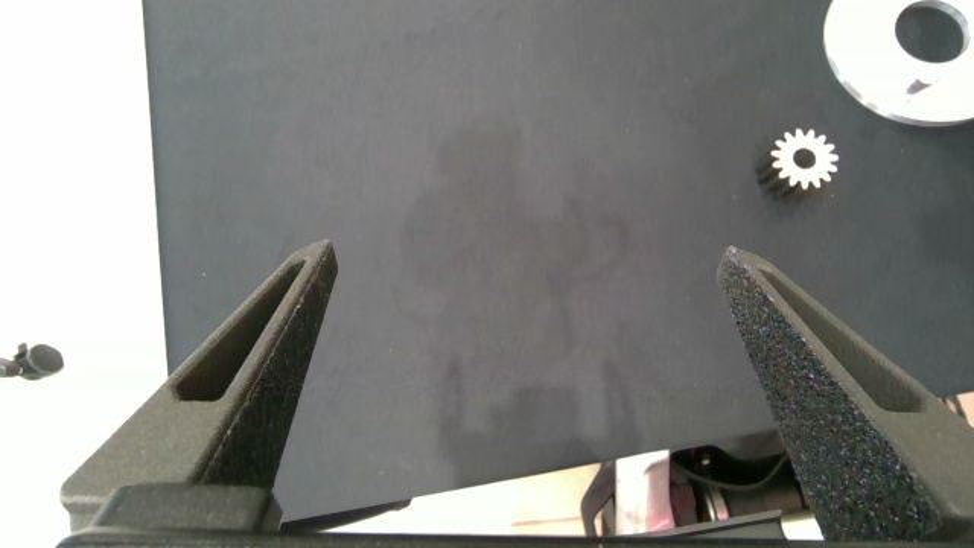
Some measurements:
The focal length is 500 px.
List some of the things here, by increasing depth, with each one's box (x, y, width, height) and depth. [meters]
1. small metal gear: [759, 129, 80, 66], 0.339 m
2. silver metal ring: [823, 0, 151, 126], 0.359 m

